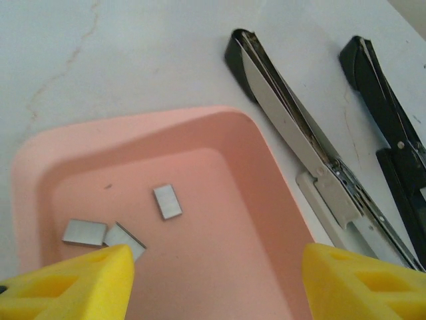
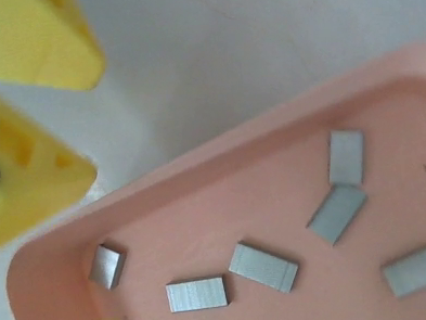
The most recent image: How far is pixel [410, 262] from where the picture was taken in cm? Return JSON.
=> {"estimate_cm": 15.3}
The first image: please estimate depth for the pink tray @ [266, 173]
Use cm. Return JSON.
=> {"estimate_cm": 16.2}
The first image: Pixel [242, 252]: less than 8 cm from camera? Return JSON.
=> {"estimate": false}
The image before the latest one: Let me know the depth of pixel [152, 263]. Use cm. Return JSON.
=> {"estimate_cm": 15.0}
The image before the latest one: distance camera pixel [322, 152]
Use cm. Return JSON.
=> {"estimate_cm": 19.5}
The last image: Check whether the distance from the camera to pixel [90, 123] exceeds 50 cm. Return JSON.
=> {"estimate": false}
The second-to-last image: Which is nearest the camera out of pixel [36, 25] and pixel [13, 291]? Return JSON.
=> {"estimate": "pixel [13, 291]"}
